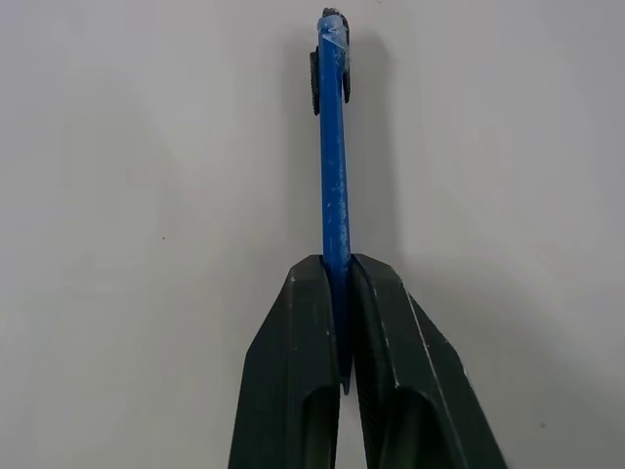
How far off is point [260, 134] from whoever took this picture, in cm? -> 12 cm
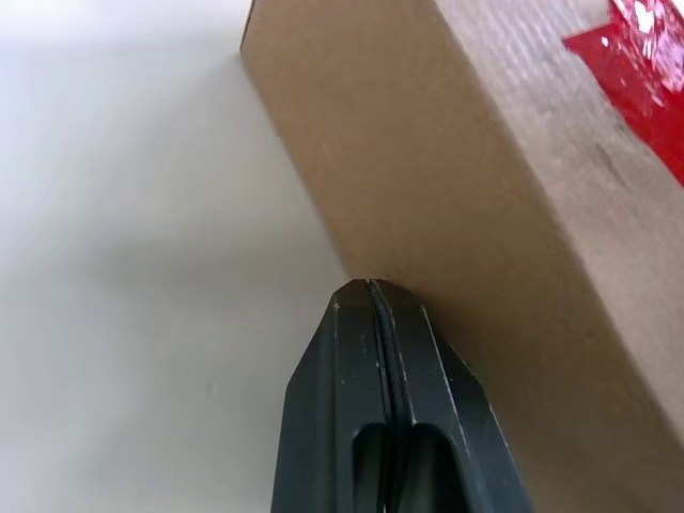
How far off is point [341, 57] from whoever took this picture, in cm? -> 8 cm
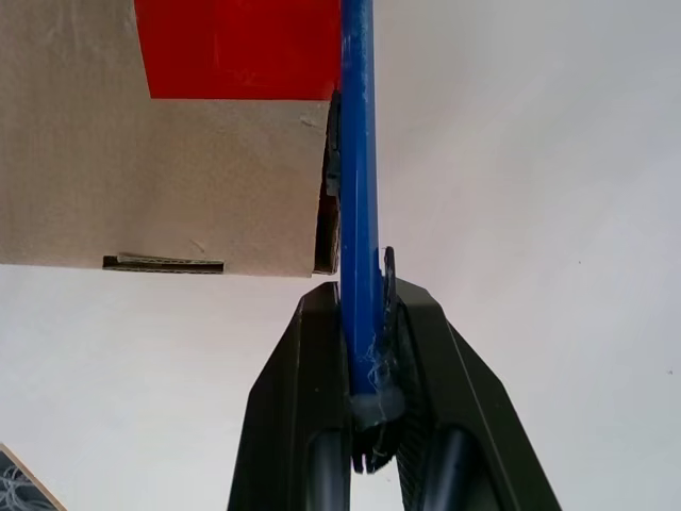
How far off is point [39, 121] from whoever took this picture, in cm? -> 12 cm
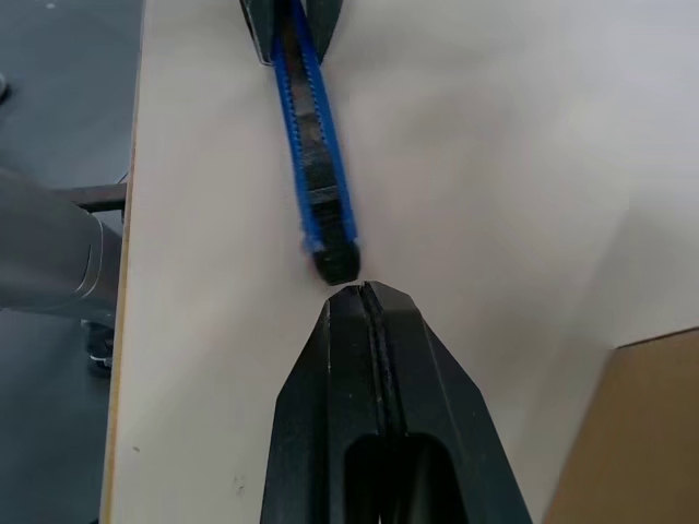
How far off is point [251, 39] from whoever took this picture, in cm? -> 16 cm
